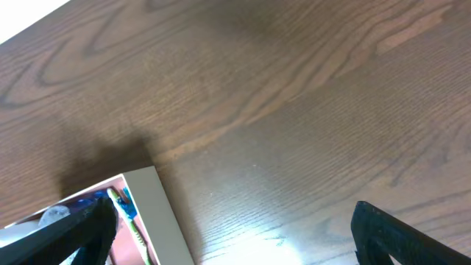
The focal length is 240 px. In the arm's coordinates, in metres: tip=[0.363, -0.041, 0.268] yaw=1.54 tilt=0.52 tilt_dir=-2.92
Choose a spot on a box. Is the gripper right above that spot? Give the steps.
Box: at (156, 223)
Going straight down, the gripper lands at: (259, 166)
Error right in the picture ≈ -0.140 m
Error up in the picture ≈ -0.076 m
Picture right, in the arm's axes = (cos(yaw), sin(yaw)) = (cos(1.54), sin(1.54)) = (0.031, 1.000)
Picture up, in the arm's axes = (-sin(yaw), cos(yaw)) = (-1.000, 0.031)
Move = error right * picture right + error up * picture up = -0.140 * (0.031, 1.000) + (-0.076) * (-1.000, 0.031) = (0.072, -0.142) m
Target = tip + move = (0.363, -0.041) + (0.072, -0.142) = (0.435, -0.183) m
Length of the move = sqrt(0.072^2 + (-0.142)^2) = 0.159 m
Lined up (within 0.02 m)? 0.159 >= 0.02, so no
